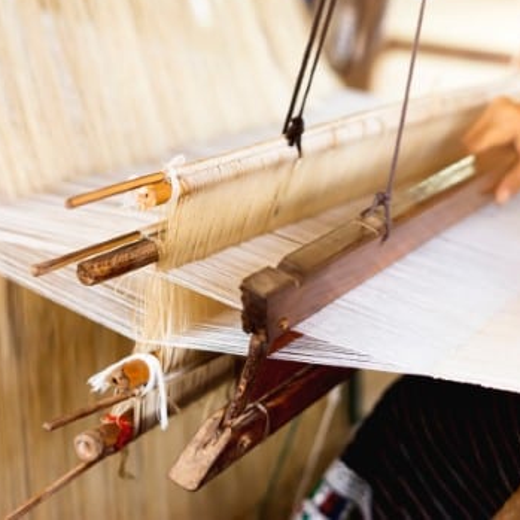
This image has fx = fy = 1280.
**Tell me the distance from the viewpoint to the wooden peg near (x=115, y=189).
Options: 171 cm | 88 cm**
171 cm

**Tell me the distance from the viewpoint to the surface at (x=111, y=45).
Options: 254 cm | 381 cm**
254 cm

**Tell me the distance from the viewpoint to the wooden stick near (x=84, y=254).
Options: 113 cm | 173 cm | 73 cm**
173 cm

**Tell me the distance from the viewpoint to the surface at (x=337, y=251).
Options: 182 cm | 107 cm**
182 cm

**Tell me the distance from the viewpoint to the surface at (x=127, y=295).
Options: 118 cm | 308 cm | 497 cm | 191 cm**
191 cm

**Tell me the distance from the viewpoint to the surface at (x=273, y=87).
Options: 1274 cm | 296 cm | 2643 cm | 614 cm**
296 cm

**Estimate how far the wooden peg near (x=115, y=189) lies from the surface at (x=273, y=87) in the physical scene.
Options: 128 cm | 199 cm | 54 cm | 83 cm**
128 cm

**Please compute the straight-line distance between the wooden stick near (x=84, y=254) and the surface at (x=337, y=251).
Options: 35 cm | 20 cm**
35 cm

